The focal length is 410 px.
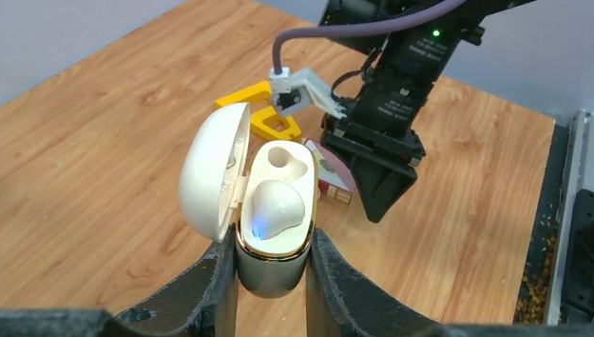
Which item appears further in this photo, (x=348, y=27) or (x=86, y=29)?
(x=86, y=29)

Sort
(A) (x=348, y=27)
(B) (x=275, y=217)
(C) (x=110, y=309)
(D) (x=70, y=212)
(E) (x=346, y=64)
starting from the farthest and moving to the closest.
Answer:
(E) (x=346, y=64), (D) (x=70, y=212), (C) (x=110, y=309), (A) (x=348, y=27), (B) (x=275, y=217)

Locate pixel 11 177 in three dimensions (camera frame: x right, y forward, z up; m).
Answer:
(-0.349, 0.483, -0.011)

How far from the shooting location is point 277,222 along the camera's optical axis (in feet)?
0.369

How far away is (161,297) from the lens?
0.271 ft

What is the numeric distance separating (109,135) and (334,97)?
325 mm

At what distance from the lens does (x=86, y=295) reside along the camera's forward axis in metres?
0.399

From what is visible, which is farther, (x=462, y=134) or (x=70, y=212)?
(x=462, y=134)

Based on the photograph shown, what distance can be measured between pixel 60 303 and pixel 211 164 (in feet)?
1.244

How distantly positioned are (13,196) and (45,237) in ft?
0.252

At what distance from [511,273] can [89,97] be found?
61.4 cm

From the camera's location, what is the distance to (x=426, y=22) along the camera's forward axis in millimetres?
318

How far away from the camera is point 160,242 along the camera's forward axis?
1.484 ft

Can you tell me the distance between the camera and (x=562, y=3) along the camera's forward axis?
2.150ft

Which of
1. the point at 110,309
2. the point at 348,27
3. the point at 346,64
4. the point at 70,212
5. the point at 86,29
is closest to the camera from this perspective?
the point at 348,27

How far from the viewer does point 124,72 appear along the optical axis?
64.4 centimetres

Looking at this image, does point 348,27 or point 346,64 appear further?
point 346,64

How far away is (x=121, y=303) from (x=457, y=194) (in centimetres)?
43.7

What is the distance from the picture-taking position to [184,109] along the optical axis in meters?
0.606

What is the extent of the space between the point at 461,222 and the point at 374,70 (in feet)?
0.855

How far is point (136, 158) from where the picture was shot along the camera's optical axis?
1.736 feet

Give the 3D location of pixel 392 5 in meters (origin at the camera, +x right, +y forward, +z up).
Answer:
(0.077, 0.338, 0.130)

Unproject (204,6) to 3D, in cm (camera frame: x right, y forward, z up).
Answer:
(-18.3, 81.7, 32.0)
